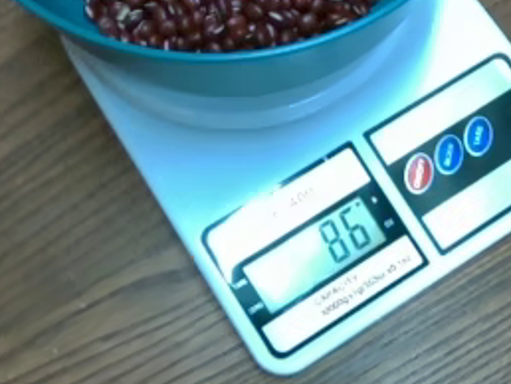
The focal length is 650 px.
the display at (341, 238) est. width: 2.1 centimeters
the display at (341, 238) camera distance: 24.1 centimeters
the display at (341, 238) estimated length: 5.1 centimeters
